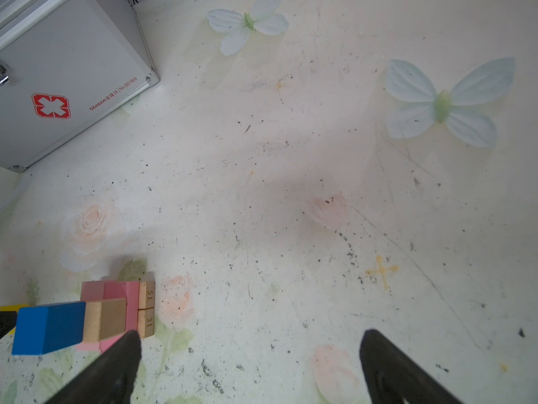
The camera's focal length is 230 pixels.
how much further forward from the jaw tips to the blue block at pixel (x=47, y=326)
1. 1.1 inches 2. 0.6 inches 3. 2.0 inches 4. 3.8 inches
3.
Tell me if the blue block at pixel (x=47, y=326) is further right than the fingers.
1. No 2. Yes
1.
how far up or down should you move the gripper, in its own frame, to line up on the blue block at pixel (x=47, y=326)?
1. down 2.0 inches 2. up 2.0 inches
1.
